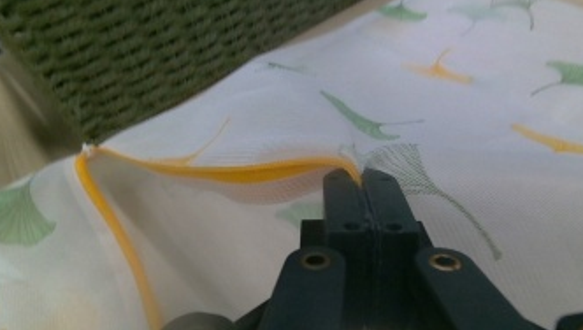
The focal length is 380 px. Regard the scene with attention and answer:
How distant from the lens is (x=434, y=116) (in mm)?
273

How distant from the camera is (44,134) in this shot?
332mm

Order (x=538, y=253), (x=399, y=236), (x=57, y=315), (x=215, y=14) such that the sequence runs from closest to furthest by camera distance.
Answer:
1. (x=399, y=236)
2. (x=538, y=253)
3. (x=57, y=315)
4. (x=215, y=14)

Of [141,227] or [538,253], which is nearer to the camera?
[538,253]

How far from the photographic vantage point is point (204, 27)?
12.29 inches

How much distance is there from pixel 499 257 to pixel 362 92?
0.568 ft

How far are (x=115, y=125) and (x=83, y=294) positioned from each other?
5.28 inches

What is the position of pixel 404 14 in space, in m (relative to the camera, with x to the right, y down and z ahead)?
(0.112, -0.148, 0.373)

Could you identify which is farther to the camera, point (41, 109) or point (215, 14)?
point (41, 109)

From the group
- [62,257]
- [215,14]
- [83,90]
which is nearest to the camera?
[62,257]

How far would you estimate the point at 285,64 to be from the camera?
0.345 metres

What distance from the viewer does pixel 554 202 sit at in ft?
0.573

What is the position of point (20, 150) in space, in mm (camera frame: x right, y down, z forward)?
(-216, -12, 323)

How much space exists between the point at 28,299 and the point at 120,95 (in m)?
0.149

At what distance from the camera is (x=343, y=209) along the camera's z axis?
0.087 meters

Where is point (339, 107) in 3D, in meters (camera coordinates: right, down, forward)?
(0.038, -0.044, 0.295)

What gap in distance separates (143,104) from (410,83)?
0.696ft

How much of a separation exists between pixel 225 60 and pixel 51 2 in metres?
0.128

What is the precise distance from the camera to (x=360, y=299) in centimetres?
7.8

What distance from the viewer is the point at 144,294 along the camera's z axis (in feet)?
0.697

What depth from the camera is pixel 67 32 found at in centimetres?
25.7

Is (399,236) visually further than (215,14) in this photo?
No

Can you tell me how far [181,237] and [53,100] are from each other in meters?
0.137
